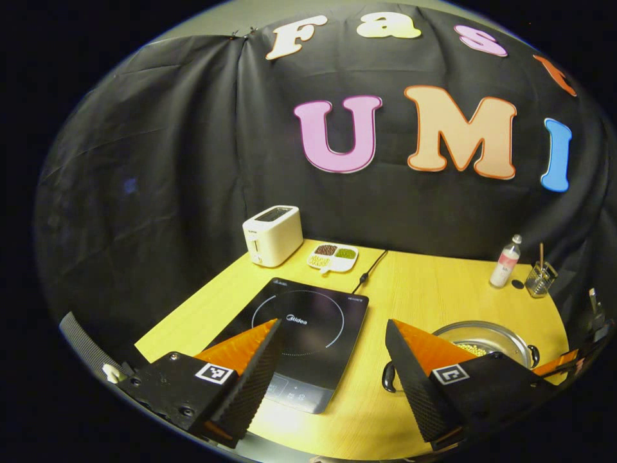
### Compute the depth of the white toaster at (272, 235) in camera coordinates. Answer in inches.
I'd estimate 23.8 inches.

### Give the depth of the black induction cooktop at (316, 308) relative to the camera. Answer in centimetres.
Close to 39.8 centimetres.

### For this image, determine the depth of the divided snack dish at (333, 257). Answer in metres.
About 0.653 metres.

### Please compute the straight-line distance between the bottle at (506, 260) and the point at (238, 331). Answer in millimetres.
Around 693 millimetres, point to point.

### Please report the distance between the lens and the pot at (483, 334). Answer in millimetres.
Somewhere near 219 millimetres.

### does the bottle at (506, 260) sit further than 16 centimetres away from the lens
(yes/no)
Yes.

